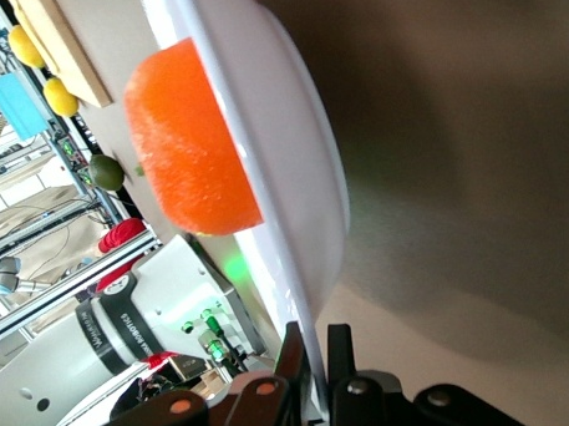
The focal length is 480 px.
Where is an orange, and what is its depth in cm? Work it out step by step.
Position in the image: (189, 138)
Edge pixels: (149, 57), (219, 234)
Size in the image = √((219 − 149)² + (234 − 57)²) = 190 px
True size ≈ 6.5 cm
Distance = focal length × true size ÷ size in the image = 480 × 6.5 ÷ 190 = 16.4 cm
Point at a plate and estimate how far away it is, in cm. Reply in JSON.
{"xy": [290, 156], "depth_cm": 12.2}
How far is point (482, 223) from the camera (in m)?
0.16
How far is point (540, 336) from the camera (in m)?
0.17
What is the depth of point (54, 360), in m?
0.61
